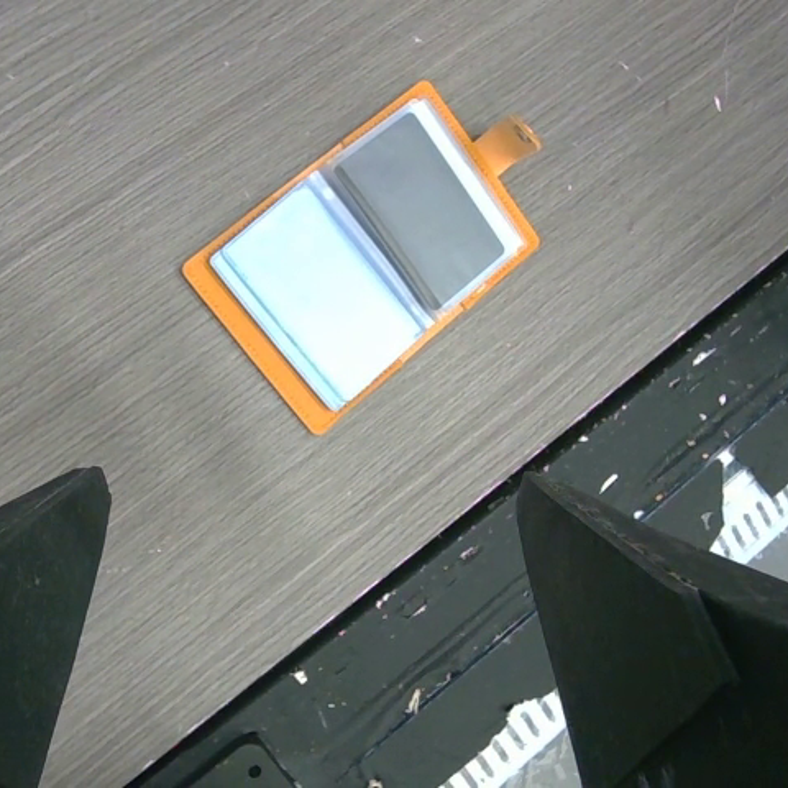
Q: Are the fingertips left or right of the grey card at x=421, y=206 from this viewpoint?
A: left
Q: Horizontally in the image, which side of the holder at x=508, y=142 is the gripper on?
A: left
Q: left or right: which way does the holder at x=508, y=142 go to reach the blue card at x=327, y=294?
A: left
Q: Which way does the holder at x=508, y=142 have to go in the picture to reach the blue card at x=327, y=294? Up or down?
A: down
